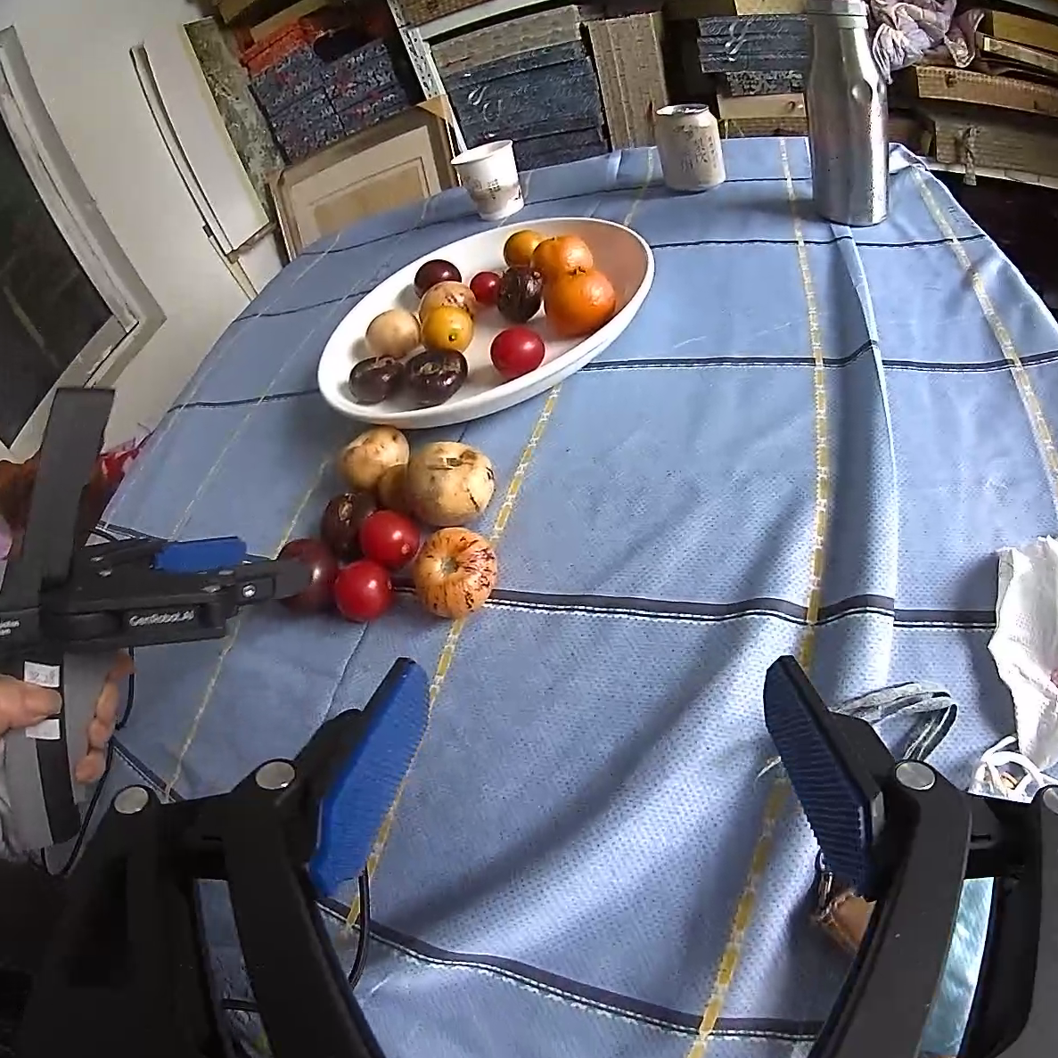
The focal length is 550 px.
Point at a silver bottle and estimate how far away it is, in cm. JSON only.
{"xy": [845, 93], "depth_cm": 30.1}
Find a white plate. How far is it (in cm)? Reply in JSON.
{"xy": [622, 254], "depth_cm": 37.3}
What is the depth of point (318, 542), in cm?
26.2
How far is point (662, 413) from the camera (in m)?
0.299
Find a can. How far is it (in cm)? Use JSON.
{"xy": [686, 129], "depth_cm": 42.5}
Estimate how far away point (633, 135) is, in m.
1.160
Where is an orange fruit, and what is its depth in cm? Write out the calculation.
Pixel: (578, 299)
Opposite edges: (544, 308), (616, 299)
Span in the image = sqrt((616 - 544)**2 + (308 - 299)**2) = 73 px
True span ~ 4.6 cm
Distance = focal length * true span / span in the image = 550 * 4.6 / 73 = 34.7 cm
